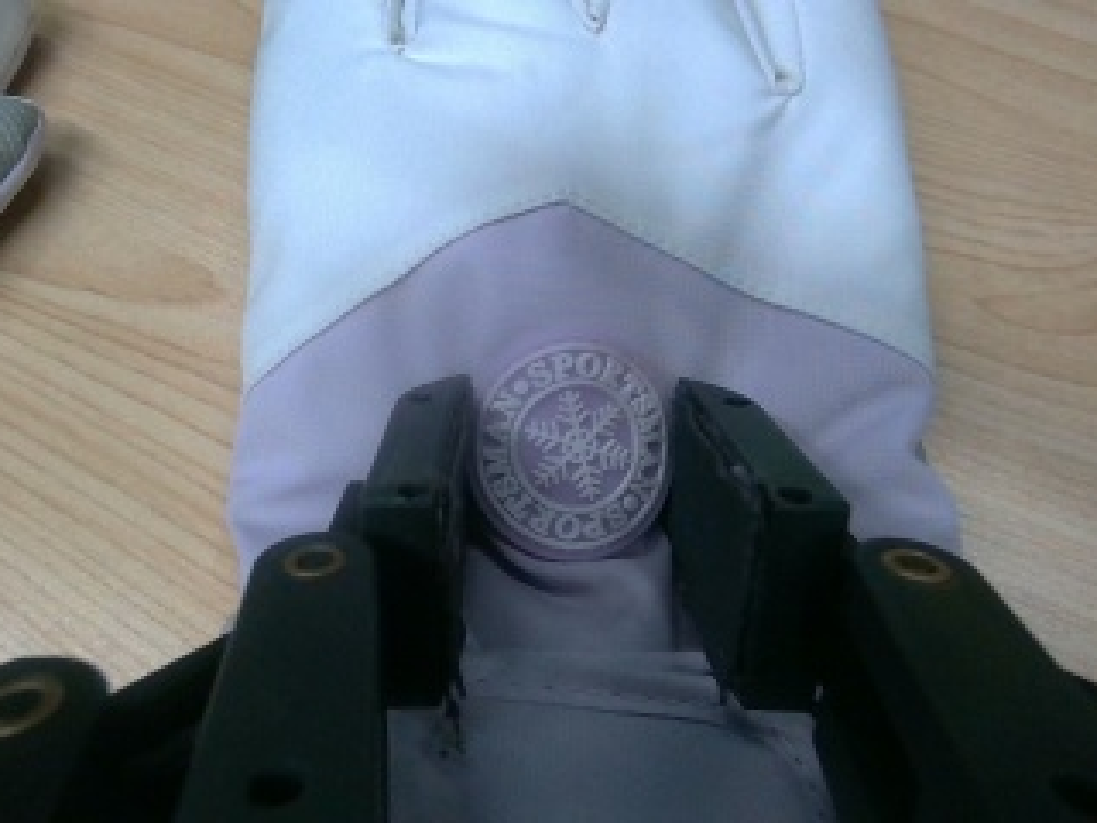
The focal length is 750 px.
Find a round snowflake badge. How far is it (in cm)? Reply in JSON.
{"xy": [577, 450], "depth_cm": 8.5}
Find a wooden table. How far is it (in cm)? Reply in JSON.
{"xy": [63, 426], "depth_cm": 13.6}
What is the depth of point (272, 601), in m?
0.062
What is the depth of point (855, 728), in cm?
6.2
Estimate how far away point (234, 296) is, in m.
0.144
